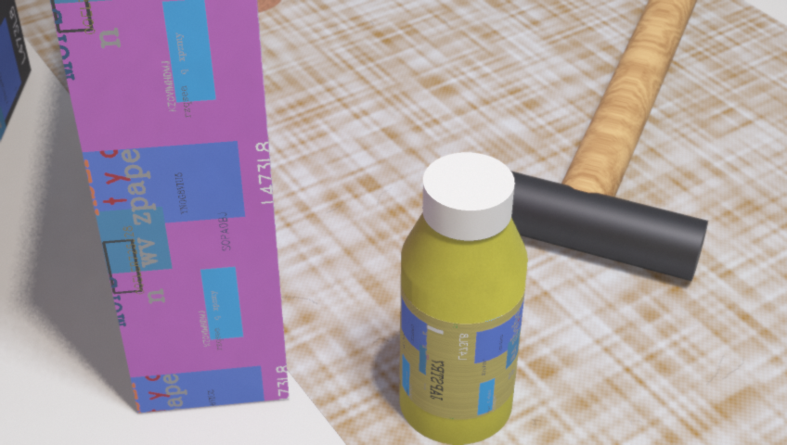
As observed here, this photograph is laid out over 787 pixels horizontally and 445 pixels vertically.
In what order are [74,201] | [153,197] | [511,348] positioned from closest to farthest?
[153,197] → [511,348] → [74,201]

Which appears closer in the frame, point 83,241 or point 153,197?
point 153,197

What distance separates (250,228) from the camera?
16.04 inches

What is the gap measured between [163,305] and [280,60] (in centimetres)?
24.8

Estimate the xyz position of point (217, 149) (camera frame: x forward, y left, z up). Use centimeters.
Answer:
(38.4, 5.6, 2.3)

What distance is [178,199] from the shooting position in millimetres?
395

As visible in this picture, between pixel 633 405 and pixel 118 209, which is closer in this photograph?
pixel 118 209

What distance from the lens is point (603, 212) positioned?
0.514 m

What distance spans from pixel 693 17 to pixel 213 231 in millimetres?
376

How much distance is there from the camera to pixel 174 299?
42.5cm

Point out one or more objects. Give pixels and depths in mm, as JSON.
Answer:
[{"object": "bottle", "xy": [461, 302], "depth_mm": 402}]

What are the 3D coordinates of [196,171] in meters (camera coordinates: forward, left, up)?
(0.388, 0.064, 0.016)

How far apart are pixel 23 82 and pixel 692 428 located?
0.380 metres

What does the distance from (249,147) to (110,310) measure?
153mm

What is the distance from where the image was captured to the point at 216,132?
0.379m

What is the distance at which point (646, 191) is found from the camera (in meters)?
0.564

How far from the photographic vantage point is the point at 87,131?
373 mm

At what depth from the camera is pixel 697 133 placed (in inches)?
23.54
